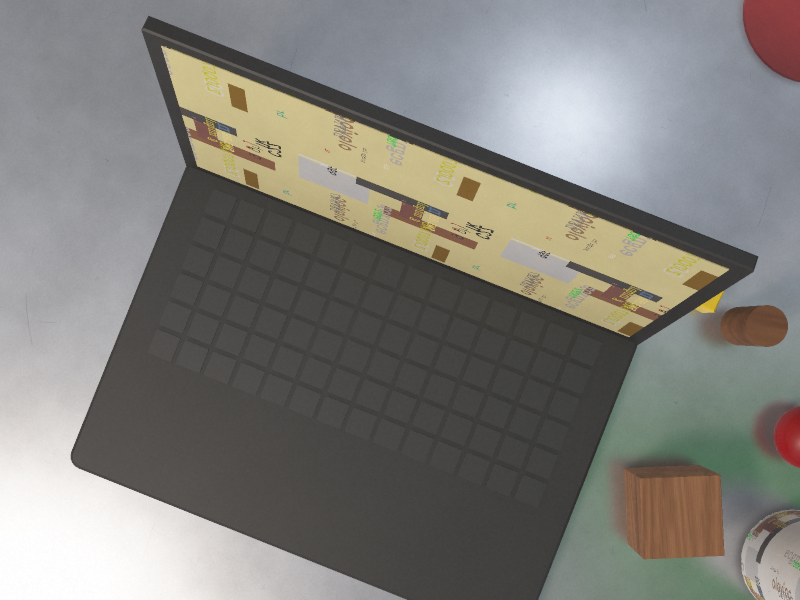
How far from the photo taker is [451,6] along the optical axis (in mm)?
712

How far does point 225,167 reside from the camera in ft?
2.19

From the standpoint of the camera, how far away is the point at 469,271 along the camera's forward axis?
681 millimetres

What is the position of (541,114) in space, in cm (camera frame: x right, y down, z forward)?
(9.1, -11.9, 71.0)

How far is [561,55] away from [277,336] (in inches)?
10.08

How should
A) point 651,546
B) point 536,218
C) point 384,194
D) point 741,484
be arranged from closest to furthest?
point 536,218 < point 384,194 < point 651,546 < point 741,484

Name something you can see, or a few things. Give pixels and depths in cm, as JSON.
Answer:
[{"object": "cylinder", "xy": [754, 326], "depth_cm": 65.3}, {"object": "cube", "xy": [674, 511], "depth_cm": 65.5}]

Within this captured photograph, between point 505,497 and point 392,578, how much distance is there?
0.285 feet

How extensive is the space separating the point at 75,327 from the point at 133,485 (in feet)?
0.35

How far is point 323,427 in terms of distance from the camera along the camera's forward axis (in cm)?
69.3

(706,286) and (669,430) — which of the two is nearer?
(706,286)

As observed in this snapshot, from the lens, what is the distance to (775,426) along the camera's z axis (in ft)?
2.26

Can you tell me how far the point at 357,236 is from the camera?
696 millimetres

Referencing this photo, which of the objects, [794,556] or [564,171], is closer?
[794,556]

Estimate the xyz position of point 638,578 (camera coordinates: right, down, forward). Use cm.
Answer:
(15.2, 17.7, 70.2)

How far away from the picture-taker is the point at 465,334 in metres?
0.69

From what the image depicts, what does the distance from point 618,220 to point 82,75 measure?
37.9 cm

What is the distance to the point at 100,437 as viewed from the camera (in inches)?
27.28
